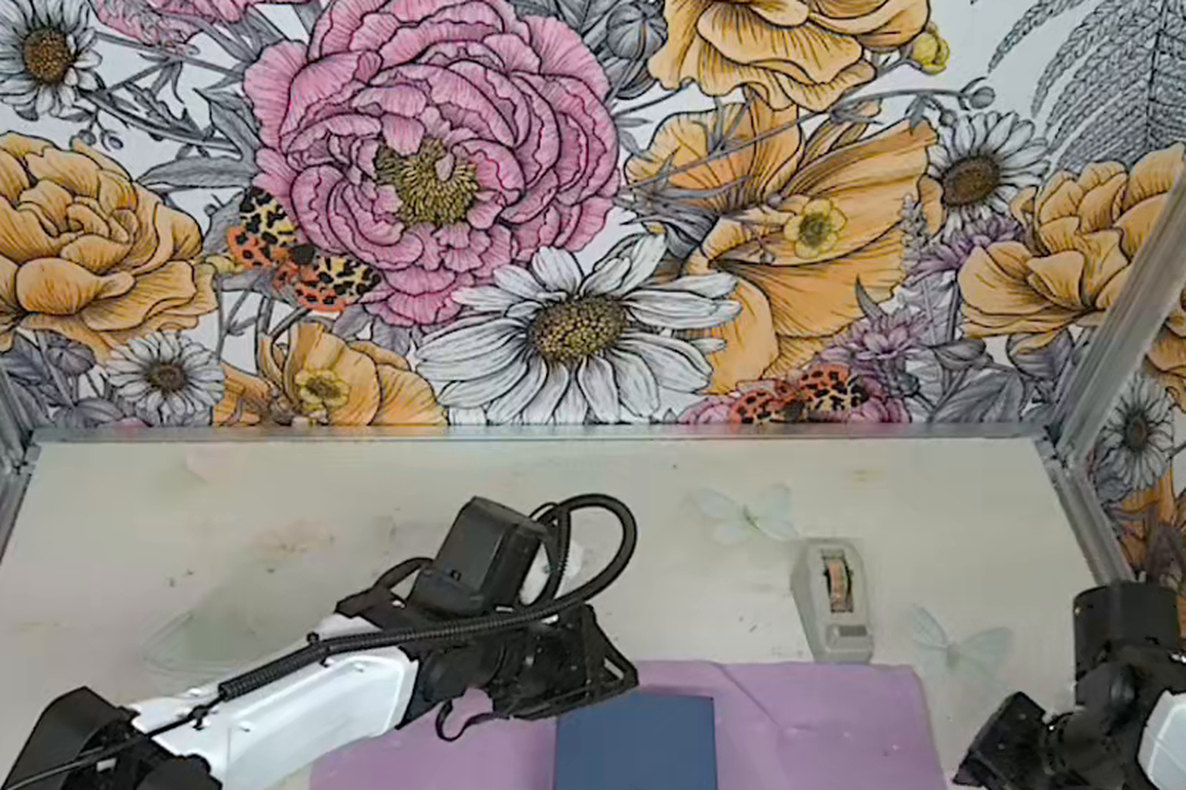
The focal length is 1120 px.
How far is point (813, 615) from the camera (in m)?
1.060
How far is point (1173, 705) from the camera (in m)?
0.607
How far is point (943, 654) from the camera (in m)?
1.066
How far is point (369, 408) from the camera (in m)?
1.272
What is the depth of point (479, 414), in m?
1.272
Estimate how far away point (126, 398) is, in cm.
126.3
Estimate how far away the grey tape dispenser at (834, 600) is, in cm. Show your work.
Physical span: about 11.9 cm
Opposite edges: (834, 539), (834, 661)
Span in the image = 661 - 539 = 122 px
Distance = focal length * physical span / span in the image = 1120 * 11.9 / 122 = 109.2 cm
